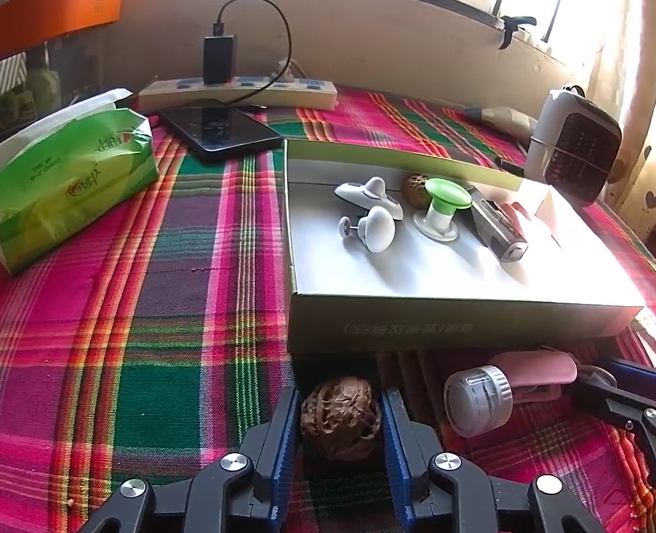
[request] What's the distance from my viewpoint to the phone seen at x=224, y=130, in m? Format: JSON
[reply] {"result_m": 0.290}
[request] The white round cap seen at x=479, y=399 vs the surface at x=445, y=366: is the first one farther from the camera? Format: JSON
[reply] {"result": false}
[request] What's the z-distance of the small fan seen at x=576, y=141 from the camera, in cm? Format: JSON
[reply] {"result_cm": 28.6}
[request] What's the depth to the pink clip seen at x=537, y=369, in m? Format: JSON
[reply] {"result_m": 0.127}
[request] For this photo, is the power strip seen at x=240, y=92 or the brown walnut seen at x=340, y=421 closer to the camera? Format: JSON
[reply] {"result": "brown walnut"}
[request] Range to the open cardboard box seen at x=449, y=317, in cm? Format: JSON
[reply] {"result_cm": 13.3}
